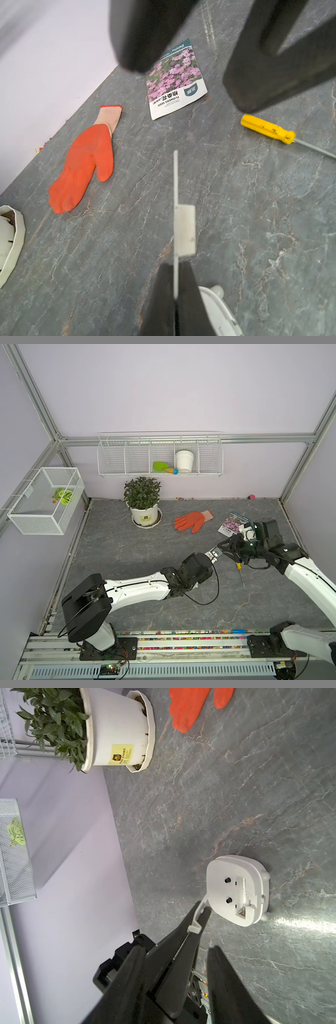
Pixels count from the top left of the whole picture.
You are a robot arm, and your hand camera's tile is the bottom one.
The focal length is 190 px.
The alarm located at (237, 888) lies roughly 196mm from the fingertips.
